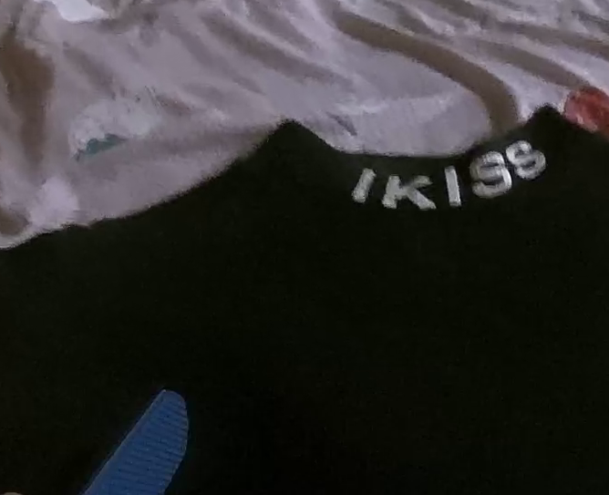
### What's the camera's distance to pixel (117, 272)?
The depth is 9.6 in.

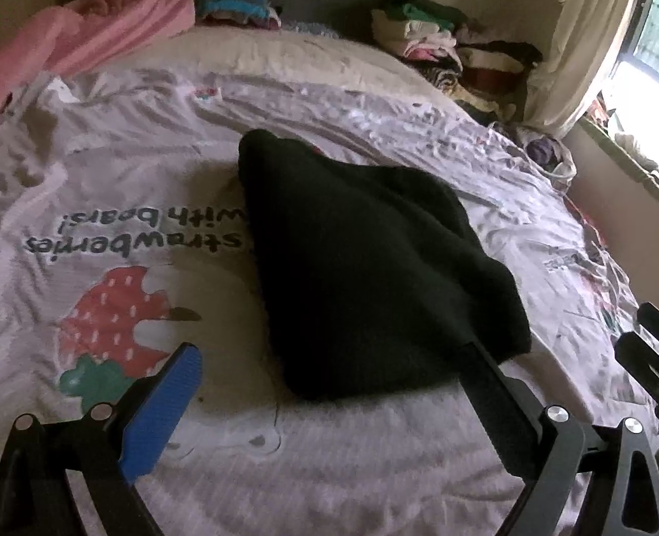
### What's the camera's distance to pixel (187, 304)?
The depth is 8.0 in.

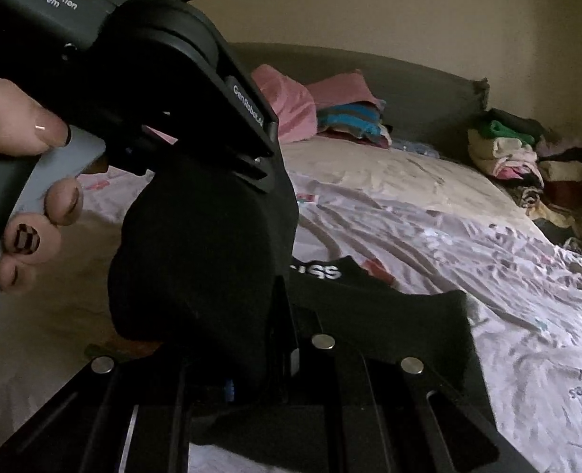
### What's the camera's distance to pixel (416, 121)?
The depth is 68.0 in.

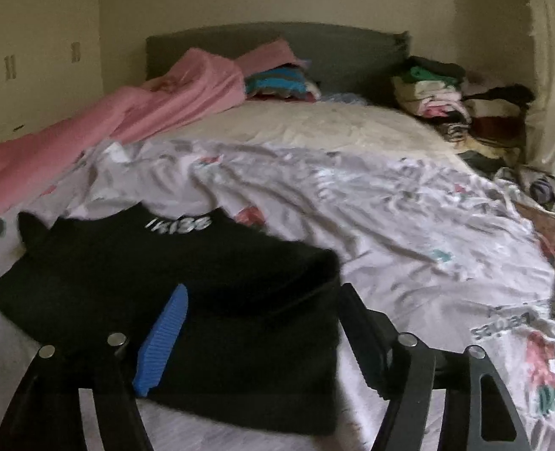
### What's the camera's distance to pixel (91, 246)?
The depth is 11.3 in.

